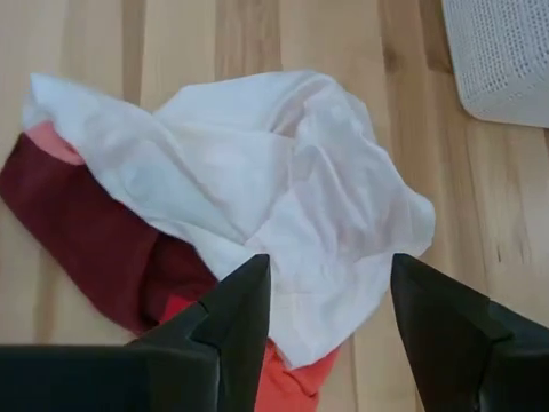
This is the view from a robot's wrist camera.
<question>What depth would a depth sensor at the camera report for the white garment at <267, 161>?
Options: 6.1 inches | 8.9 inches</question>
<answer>8.9 inches</answer>
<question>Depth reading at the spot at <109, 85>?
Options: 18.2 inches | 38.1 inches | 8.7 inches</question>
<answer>8.7 inches</answer>
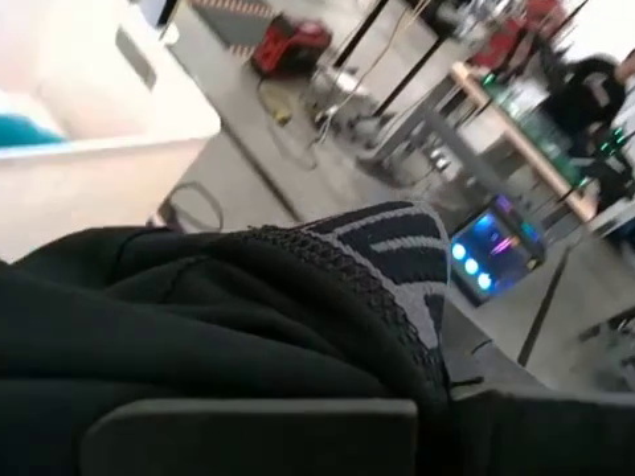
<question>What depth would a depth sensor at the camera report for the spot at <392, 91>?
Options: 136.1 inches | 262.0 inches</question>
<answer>136.1 inches</answer>
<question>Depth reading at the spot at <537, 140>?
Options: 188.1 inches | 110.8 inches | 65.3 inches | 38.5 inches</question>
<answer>110.8 inches</answer>
